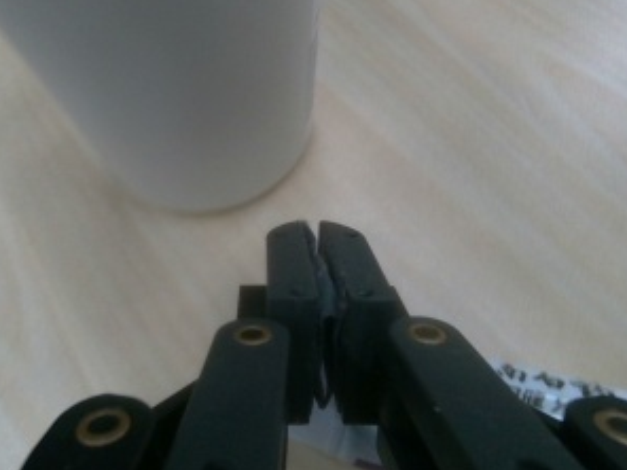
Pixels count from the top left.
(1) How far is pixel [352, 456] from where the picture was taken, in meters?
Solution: 0.095 meters
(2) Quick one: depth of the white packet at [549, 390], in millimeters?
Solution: 112 millimeters
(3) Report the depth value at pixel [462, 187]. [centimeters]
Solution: 14.9 centimeters
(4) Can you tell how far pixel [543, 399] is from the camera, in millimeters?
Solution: 104 millimeters
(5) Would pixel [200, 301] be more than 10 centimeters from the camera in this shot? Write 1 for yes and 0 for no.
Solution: 1
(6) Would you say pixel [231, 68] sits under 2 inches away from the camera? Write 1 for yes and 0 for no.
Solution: 0
